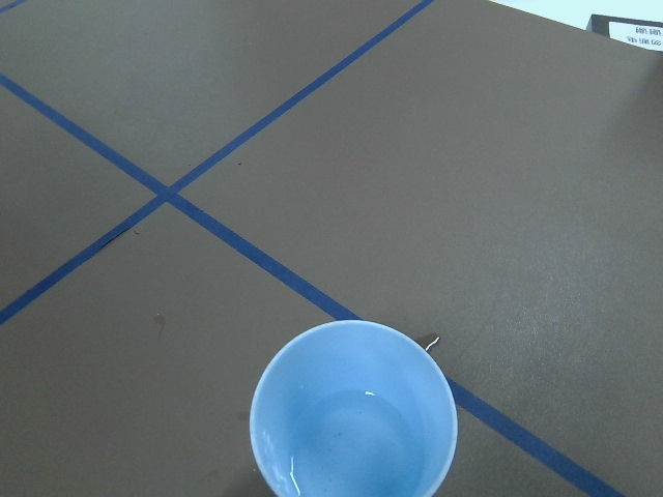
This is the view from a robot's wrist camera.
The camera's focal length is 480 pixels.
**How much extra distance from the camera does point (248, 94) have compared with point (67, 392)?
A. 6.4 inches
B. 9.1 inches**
A

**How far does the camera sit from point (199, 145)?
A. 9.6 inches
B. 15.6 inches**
B

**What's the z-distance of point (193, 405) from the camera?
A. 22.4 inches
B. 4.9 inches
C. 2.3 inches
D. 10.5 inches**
D

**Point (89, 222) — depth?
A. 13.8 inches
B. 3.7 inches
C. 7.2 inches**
A

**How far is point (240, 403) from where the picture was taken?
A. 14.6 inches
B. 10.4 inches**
B

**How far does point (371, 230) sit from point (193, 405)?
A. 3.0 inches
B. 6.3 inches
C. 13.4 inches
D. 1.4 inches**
B

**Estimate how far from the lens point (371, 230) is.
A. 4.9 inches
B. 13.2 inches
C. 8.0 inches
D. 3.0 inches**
B

